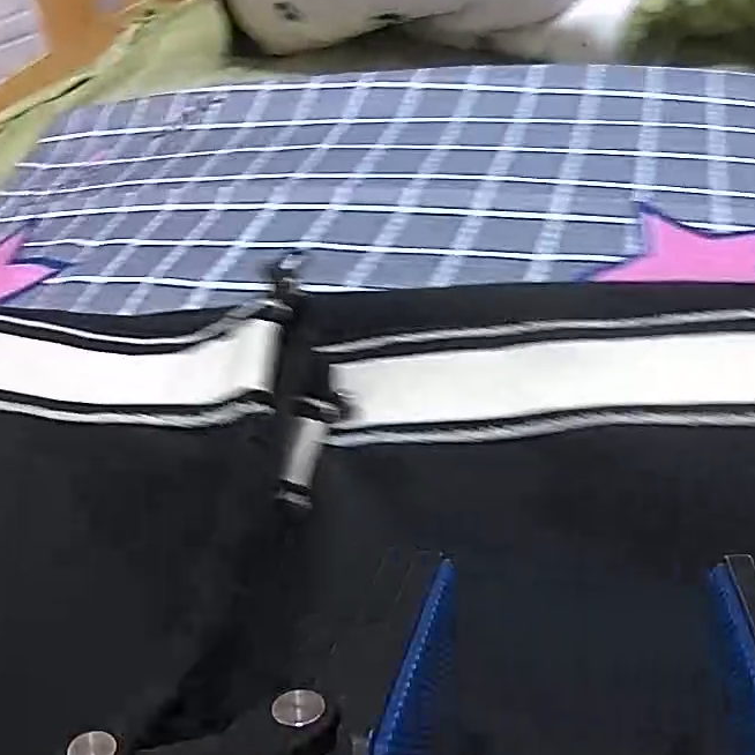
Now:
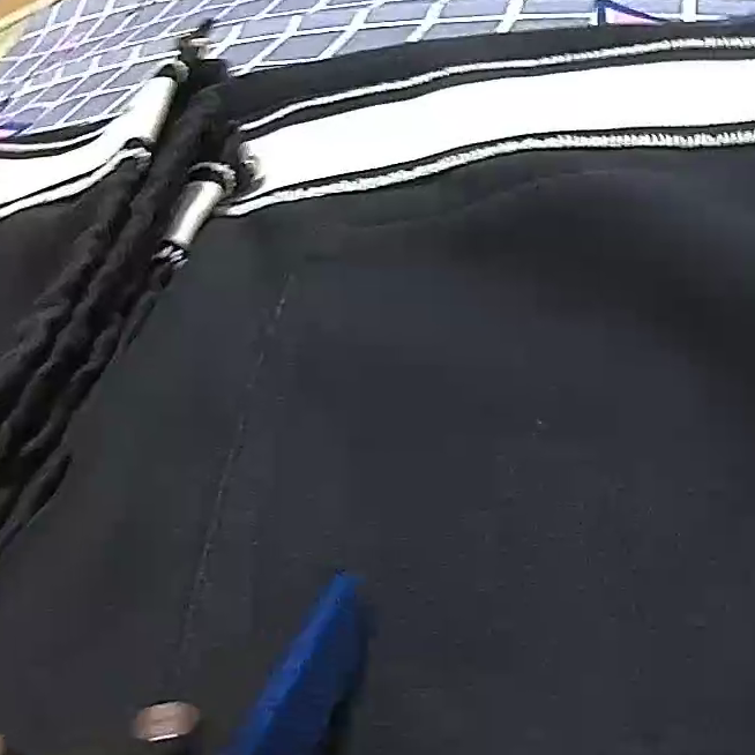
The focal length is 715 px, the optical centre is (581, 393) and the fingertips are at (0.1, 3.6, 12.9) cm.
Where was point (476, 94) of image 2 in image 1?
[560, 352]
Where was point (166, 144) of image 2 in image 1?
[279, 393]
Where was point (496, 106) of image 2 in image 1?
[579, 369]
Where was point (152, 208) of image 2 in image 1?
[259, 438]
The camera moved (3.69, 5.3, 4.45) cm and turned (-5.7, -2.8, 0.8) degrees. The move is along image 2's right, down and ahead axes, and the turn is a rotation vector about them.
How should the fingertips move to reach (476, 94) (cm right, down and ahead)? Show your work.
In image 1: (560, 352)
Lens distortion: too large to triangulate
Depth ≈ 20.6 cm
Right of the camera ≈ -3.3 cm
Down from the camera ≈ -9.3 cm
From the fingertips = (right, down, depth) - fingertips = (-3.3, -9.3, 20.6) - (0.1, 3.6, 12.9) = (-3.4, -12.9, 7.7) cm
Would the fingertips close on that exact spot? no
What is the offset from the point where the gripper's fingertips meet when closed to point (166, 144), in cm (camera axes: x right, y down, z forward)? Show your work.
In image 1: (279, 393)
Lens distortion: too large to triangulate
Depth ≈ 18.2 cm
Right of the camera ≈ -12.7 cm
Down from the camera ≈ -7.6 cm
From the fingertips = (right, down, depth) - fingertips = (-12.7, -7.6, 18.2) - (0.1, 3.6, 12.9) = (-12.8, -11.2, 5.3) cm
Would the fingertips close on that exact spot? no
